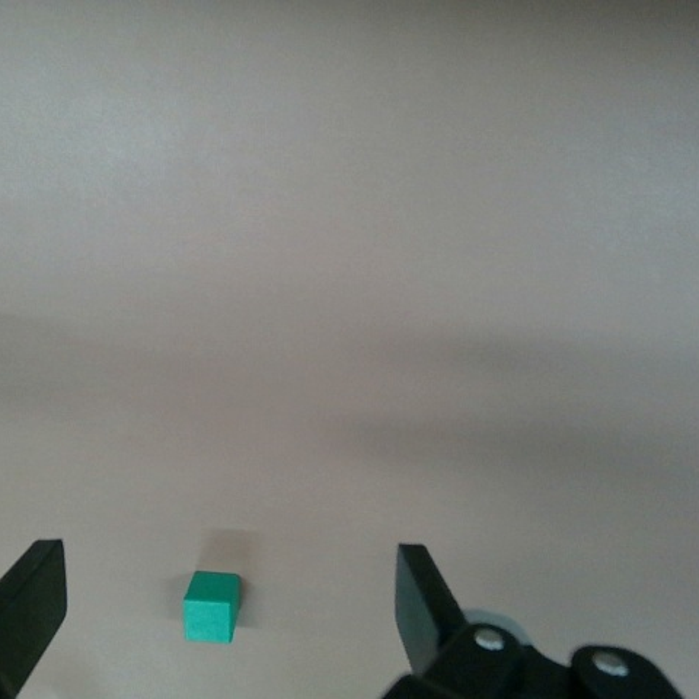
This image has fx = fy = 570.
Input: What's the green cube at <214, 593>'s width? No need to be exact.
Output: Somewhere near 0.05 m.
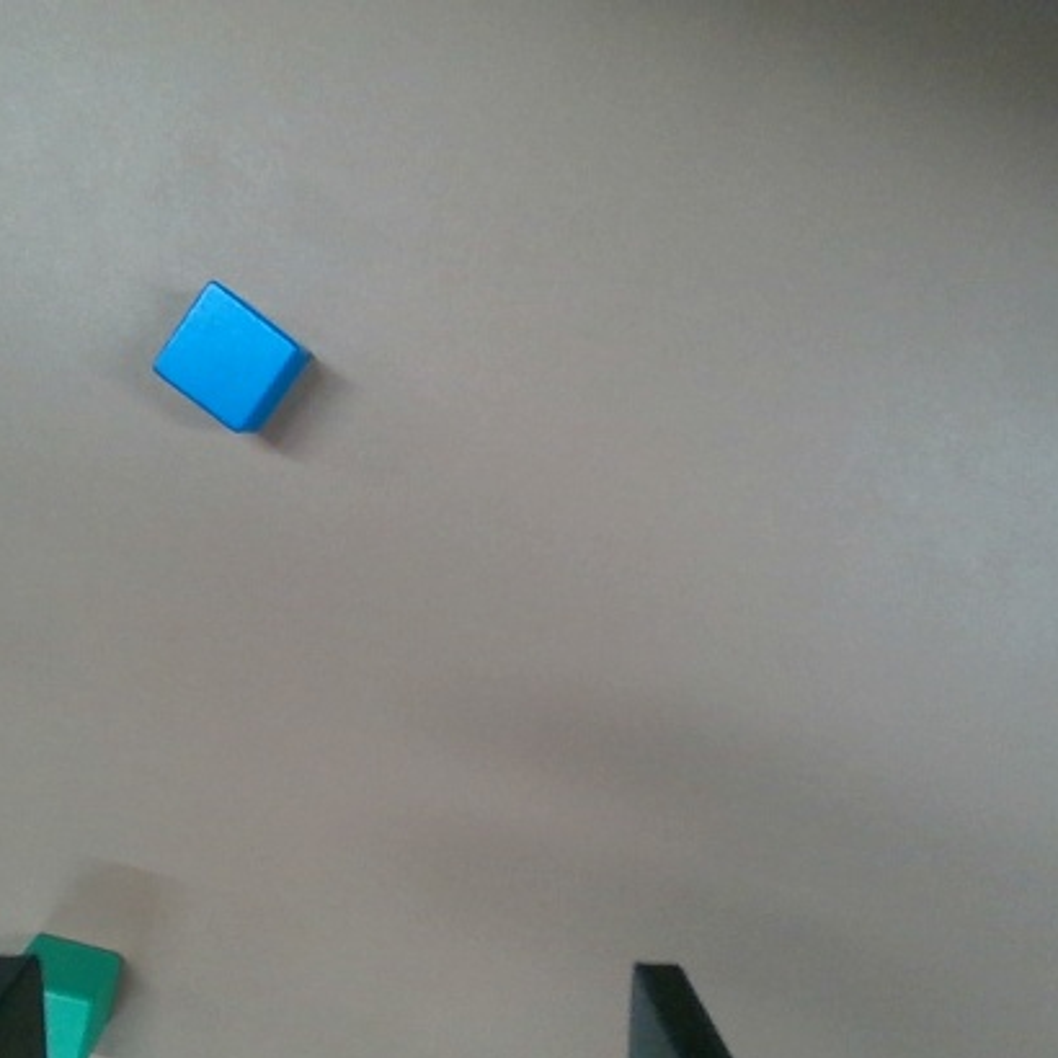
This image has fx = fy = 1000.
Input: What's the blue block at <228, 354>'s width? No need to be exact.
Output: Somewhere near 0.05 m.
